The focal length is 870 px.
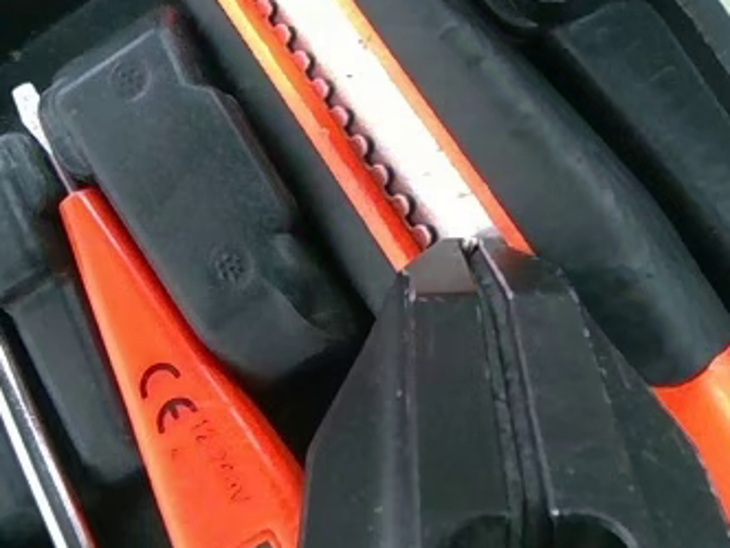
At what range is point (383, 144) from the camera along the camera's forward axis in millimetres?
104

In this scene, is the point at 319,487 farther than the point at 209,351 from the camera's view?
No

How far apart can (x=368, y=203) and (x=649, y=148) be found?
33 mm

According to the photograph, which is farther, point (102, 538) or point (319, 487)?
point (102, 538)

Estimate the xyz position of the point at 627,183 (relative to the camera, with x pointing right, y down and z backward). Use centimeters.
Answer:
(2.9, -1.0, -9.5)

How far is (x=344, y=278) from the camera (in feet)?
0.348

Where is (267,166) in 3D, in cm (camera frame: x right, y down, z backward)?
(-1.2, -1.3, -10.5)

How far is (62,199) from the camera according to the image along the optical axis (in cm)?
11.2

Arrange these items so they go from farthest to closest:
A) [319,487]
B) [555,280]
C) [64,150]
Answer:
1. [64,150]
2. [555,280]
3. [319,487]

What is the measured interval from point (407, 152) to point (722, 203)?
0.036 meters

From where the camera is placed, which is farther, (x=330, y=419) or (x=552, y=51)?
(x=552, y=51)

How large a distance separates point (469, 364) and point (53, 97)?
69 millimetres

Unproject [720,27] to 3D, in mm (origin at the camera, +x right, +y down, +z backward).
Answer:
(38, -26, -90)

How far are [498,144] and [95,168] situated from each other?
50mm

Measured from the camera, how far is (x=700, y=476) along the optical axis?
0.216ft

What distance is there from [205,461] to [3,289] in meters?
0.034

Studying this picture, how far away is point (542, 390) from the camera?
0.069 metres

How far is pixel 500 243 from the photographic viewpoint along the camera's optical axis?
9.7 cm

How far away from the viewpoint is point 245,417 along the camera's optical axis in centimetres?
10.3

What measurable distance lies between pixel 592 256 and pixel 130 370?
5.5 cm

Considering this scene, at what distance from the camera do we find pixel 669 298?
9.1cm

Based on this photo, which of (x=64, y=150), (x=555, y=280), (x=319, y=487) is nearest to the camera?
(x=319, y=487)

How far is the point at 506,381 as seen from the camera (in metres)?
0.072
